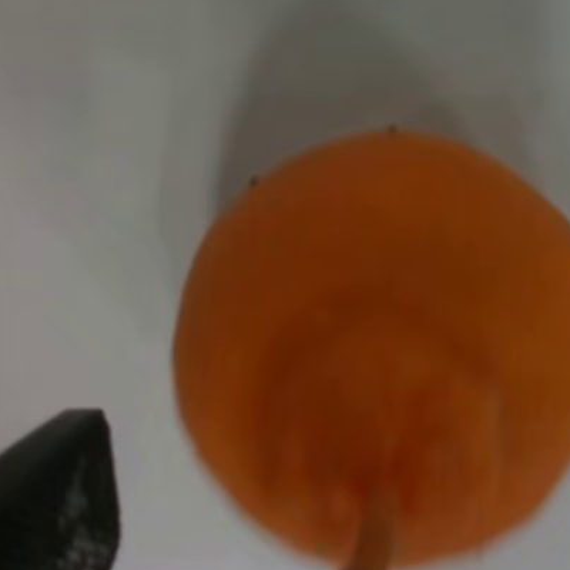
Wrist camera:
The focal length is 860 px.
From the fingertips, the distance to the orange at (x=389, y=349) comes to 1.0 inches.
